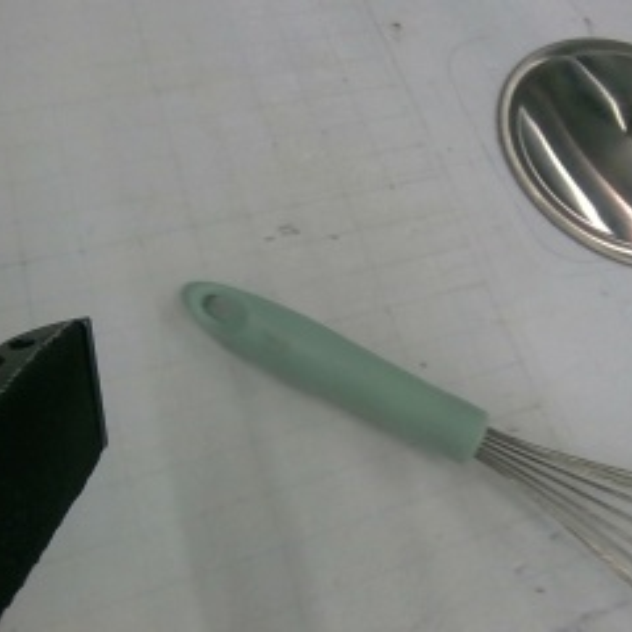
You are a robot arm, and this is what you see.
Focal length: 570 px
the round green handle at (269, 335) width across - 2.2 cm
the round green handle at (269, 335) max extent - 12.8 cm
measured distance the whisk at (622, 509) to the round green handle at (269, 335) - 15.7 cm
